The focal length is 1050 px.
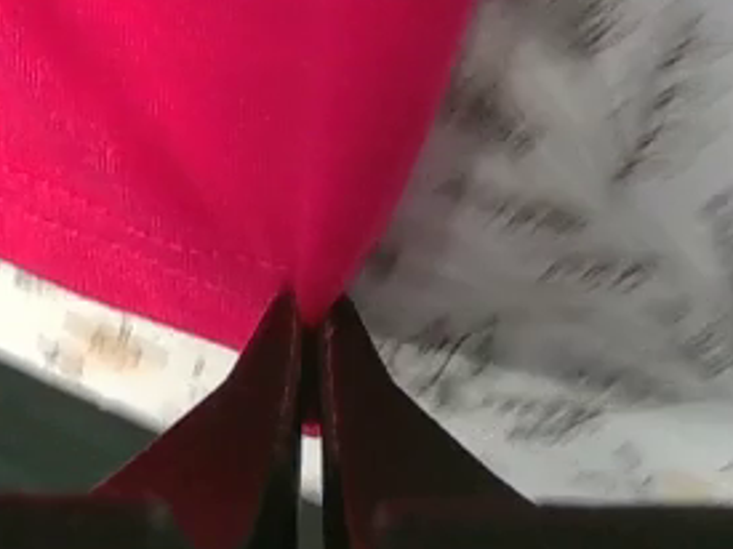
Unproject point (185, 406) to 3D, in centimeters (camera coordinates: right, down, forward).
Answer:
(-3.3, 2.4, 19.0)

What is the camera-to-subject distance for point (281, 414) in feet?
0.329

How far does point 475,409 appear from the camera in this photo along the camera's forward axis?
0.157 m

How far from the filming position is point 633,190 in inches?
4.58

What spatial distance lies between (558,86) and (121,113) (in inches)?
2.27

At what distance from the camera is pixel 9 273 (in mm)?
180

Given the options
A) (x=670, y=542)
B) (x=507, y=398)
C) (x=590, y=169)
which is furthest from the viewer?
(x=507, y=398)

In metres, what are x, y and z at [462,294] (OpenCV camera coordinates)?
(0.013, 0.002, 0.140)

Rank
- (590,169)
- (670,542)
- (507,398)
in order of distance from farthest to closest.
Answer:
(507,398), (590,169), (670,542)

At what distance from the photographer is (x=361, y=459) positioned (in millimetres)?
89

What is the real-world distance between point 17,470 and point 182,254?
11.5 centimetres

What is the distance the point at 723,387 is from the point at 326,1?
0.069 m

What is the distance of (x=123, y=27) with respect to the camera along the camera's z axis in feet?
0.407

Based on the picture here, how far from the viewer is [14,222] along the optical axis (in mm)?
163

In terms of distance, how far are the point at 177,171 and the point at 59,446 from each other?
0.106 m

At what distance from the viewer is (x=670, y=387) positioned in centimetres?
13.8

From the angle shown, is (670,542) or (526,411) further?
(526,411)

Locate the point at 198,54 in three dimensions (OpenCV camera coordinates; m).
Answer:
(-0.020, -0.026, 0.123)

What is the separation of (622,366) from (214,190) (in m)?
0.058

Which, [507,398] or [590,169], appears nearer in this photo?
[590,169]

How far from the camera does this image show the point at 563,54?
10.7 centimetres

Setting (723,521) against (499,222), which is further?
(499,222)

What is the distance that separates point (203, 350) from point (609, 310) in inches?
2.81
